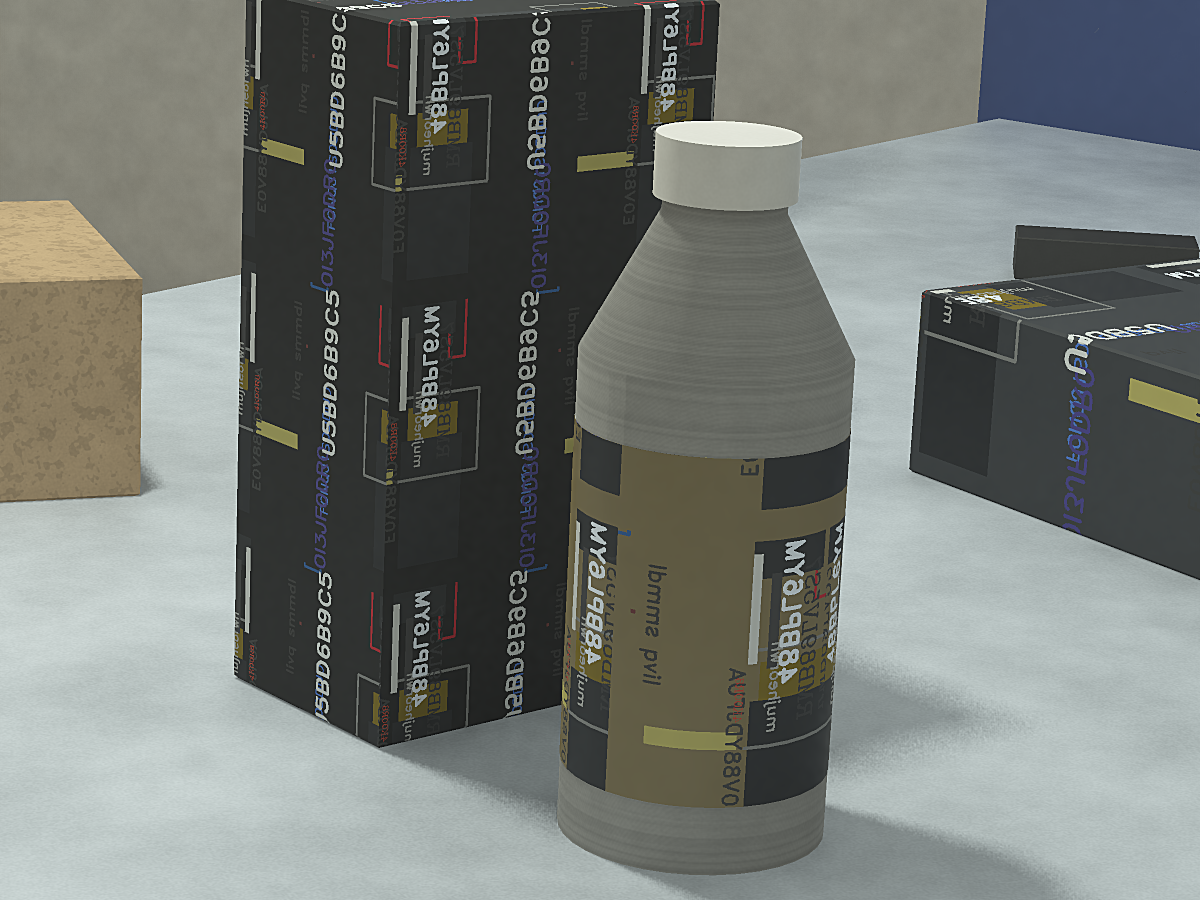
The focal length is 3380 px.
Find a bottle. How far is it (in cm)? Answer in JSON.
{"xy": [707, 525], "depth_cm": 68.2}
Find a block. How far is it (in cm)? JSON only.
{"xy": [1092, 250], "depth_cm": 128.3}
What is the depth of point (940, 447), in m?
1.001
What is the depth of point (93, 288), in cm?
93.1
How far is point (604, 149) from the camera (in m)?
0.767
